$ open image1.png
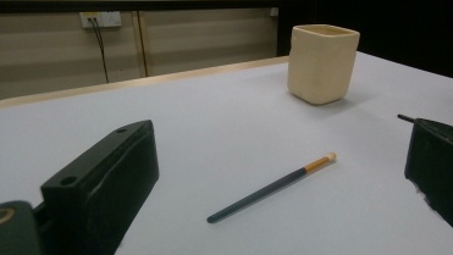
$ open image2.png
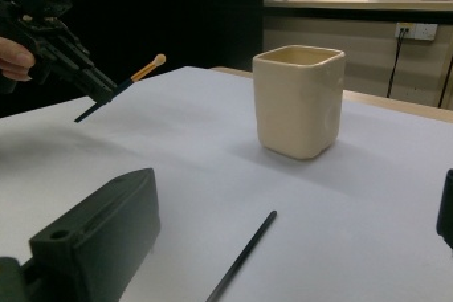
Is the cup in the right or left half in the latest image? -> right
